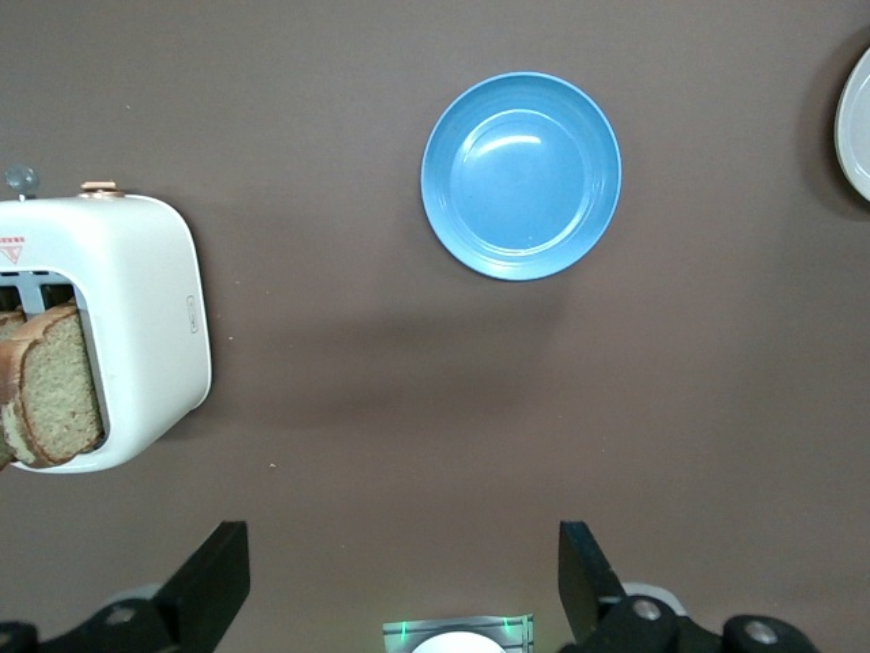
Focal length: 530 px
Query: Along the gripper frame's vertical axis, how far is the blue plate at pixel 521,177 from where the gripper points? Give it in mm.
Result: Shift 187mm up.
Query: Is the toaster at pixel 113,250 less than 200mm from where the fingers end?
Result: No.
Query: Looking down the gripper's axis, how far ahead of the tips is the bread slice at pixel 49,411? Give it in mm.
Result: 208mm forward.
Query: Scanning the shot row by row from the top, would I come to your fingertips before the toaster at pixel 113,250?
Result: No.
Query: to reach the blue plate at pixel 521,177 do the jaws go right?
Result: Yes.
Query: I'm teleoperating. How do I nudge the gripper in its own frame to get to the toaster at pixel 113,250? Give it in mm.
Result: Move the gripper 246mm left, 104mm up and 255mm forward.
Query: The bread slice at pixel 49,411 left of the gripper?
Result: Yes.
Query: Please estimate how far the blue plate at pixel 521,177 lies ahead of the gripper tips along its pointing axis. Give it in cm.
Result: Estimated 39.1cm.
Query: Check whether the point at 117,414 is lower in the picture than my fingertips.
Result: No.
